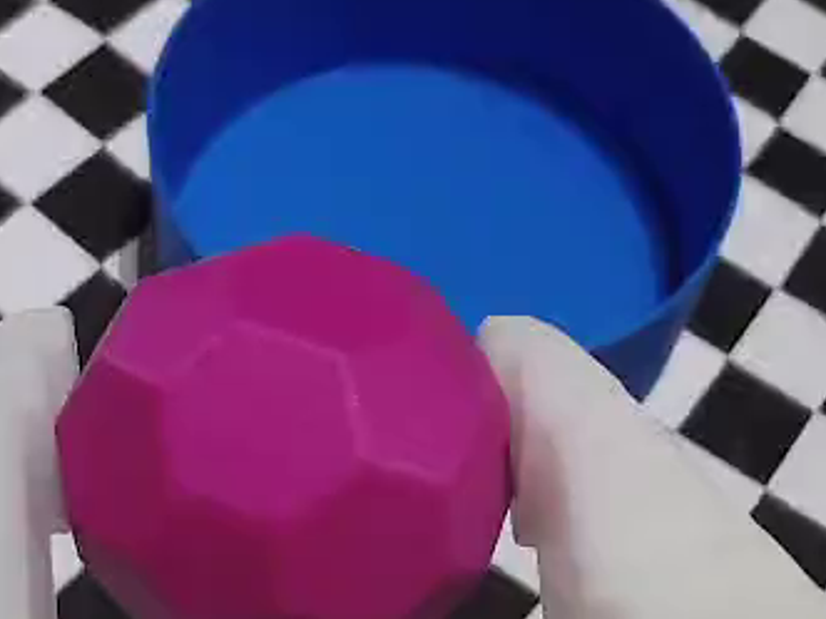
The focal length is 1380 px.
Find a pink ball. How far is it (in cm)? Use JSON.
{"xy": [287, 423], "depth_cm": 9.8}
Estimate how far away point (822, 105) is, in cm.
28.6
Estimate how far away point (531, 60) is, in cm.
27.9
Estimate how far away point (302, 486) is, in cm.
9.6
